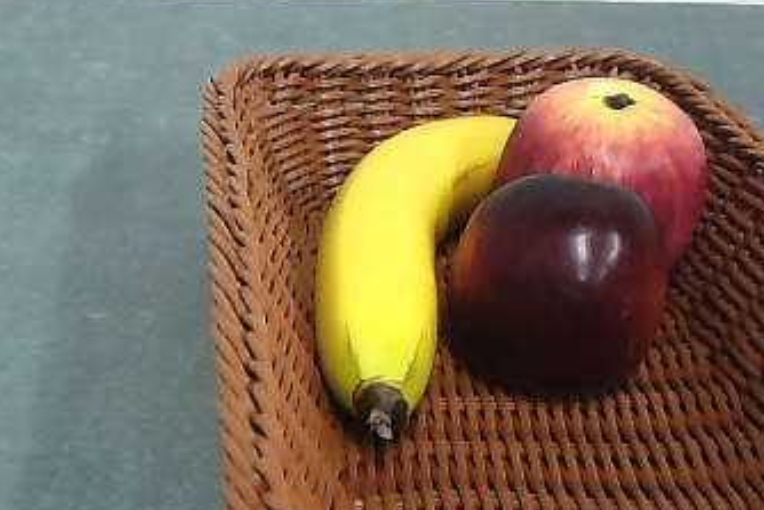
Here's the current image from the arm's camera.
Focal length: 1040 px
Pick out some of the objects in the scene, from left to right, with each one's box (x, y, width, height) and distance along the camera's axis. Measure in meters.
1. yellow banana: [316, 114, 199, 325]; 0.321 m
2. dark red apple: [446, 174, 222, 219]; 0.290 m
3. dark red apple: [496, 78, 211, 187]; 0.331 m

